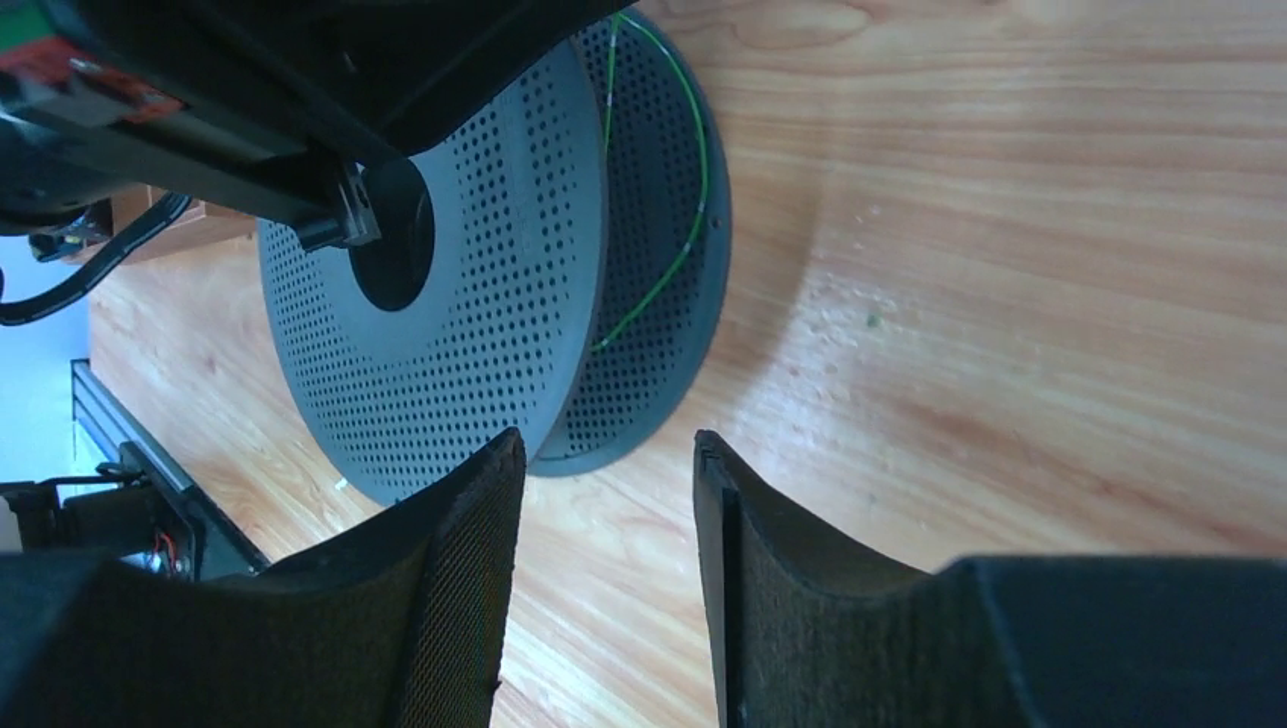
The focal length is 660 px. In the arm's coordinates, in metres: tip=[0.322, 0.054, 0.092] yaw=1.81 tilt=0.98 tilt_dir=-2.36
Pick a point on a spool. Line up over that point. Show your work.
Spool: pixel (501, 260)
Going straight down, the gripper lands at: (771, 405)
Error right in the image ≈ -0.052 m
Error up in the image ≈ 0.045 m
Image right, in the arm's axes = (cos(yaw), sin(yaw)) = (cos(1.81), sin(1.81)) = (-0.237, 0.972)
Image up, in the arm's axes = (-sin(yaw), cos(yaw)) = (-0.972, -0.237)
Move = error right * image right + error up * image up = -0.052 * (-0.237, 0.972) + 0.045 * (-0.972, -0.237) = (-0.031, -0.061) m
New position = tip + move = (0.322, 0.054) + (-0.031, -0.061) = (0.291, -0.007) m
Distance to move = sqrt((-0.031)^2 + (-0.061)^2) = 0.068 m
Lined up before moving (within 0.02 m)? 0.068 >= 0.02, so no
